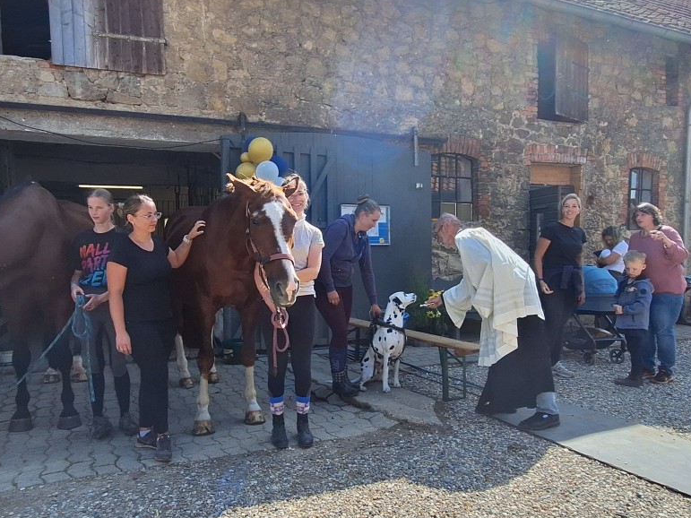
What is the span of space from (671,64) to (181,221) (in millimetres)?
10547

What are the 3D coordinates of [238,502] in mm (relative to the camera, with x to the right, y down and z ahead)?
(-618, 1400, 3201)

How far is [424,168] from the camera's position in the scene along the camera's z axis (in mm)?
8578

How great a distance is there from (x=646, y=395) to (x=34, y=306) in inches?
219

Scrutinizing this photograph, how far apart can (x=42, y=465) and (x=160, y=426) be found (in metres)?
0.81

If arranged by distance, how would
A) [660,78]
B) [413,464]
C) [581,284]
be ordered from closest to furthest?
[413,464], [581,284], [660,78]

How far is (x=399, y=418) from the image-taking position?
4740mm

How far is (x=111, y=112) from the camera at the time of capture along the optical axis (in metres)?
6.76

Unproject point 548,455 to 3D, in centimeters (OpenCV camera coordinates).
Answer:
(141, 138, 399)

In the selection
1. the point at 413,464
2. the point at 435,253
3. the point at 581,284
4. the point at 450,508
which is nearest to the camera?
the point at 450,508

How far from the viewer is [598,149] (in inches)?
419

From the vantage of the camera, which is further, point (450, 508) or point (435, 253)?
point (435, 253)

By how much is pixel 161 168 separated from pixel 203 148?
3.36 m

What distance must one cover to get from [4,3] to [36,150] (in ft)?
8.13

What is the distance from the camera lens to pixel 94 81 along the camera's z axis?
671 cm

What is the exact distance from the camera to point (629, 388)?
5816 millimetres

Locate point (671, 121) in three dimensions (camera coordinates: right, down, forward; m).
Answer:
(6.28, -2.64, 11.38)

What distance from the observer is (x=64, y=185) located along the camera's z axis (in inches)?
429

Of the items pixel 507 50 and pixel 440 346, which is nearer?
pixel 440 346

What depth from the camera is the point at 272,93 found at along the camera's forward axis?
7736 mm

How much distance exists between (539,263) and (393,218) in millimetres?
3112

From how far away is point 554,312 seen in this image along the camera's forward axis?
5028mm

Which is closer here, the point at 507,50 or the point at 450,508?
the point at 450,508
